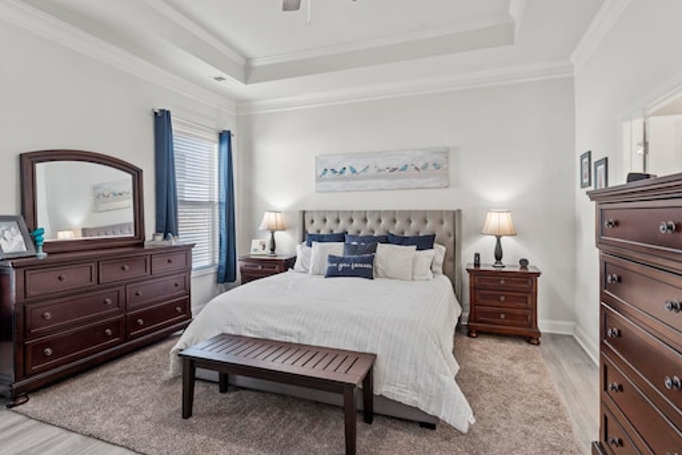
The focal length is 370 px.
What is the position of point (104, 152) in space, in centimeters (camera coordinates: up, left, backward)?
(74, 230, -369)

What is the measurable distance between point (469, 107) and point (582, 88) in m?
1.12

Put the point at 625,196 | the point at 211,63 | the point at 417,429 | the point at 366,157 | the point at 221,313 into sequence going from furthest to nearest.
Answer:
the point at 366,157
the point at 211,63
the point at 221,313
the point at 417,429
the point at 625,196

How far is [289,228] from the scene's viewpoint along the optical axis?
17.0 feet

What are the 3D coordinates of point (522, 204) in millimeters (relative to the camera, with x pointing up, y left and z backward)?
(263, -2050, -4093)

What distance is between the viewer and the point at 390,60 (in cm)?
390

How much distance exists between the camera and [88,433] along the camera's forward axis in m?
2.25

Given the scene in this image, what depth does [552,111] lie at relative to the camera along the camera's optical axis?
3.97 meters

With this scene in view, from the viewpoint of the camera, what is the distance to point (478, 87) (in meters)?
4.22

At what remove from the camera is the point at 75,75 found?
340 cm

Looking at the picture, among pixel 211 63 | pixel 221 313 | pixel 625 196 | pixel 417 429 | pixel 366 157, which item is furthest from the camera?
pixel 366 157

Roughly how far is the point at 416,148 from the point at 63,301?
3766 millimetres

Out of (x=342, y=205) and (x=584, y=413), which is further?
(x=342, y=205)

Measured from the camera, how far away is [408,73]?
416cm

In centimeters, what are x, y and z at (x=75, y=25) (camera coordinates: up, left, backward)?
(173, 227, -324)

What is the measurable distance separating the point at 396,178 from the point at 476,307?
1.78m

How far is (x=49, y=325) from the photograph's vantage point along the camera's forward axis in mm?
2798

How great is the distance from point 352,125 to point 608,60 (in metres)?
2.75

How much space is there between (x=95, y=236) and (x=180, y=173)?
4.50 ft

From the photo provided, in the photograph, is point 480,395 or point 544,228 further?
point 544,228

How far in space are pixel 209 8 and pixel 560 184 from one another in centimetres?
391

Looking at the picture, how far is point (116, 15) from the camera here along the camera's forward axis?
3.02m

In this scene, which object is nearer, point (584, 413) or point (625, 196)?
point (625, 196)
